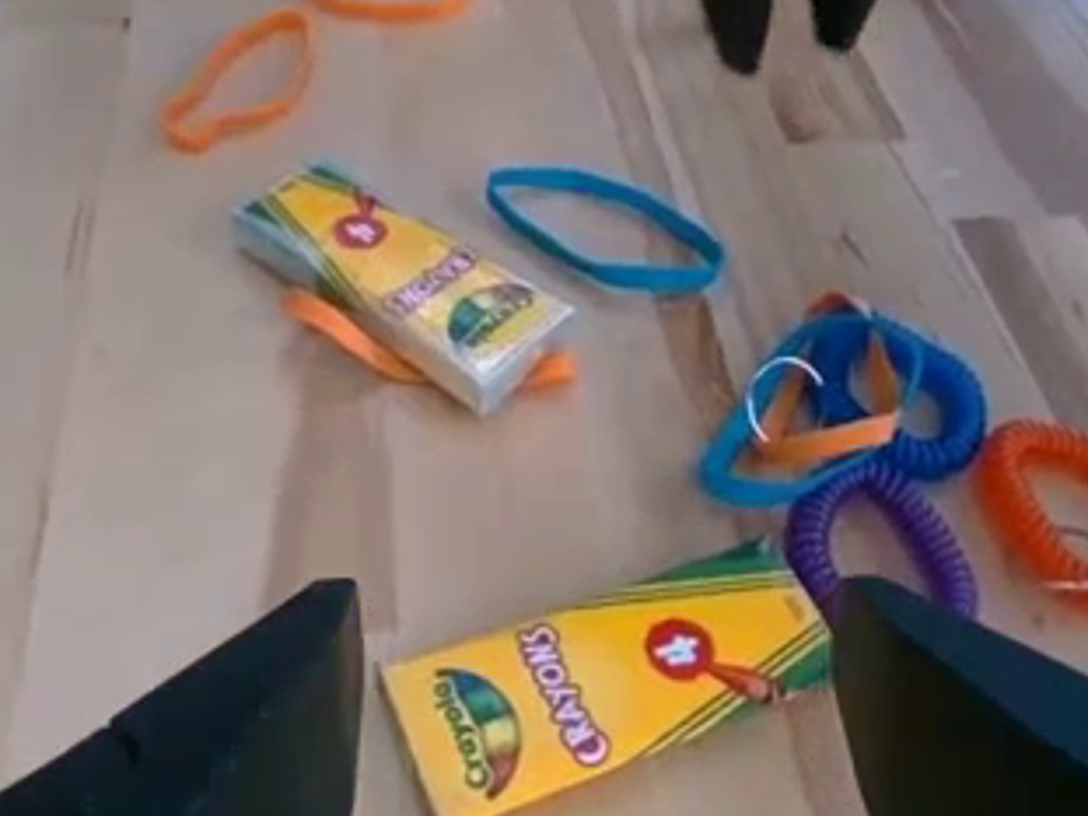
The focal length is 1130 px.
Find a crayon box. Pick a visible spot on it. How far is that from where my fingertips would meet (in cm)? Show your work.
Where the fingertips would meet: at (625, 613), depth ≈ 10.9 cm
Crayon box: at (610, 684), depth ≈ 23.8 cm
Ahead = object depth - fingertip depth = 23.8 - 10.9 = 12.9 cm
Right of the fingertips ≈ 0.9 cm
Down from the fingertips ≈ 3.7 cm
Straight-line distance = √(ahead² + right² + down²) = √(12.9² + 0.9² + 3.7²) = 13.5 cm
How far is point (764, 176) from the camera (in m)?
0.37
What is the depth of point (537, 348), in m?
0.30
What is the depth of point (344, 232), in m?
0.32
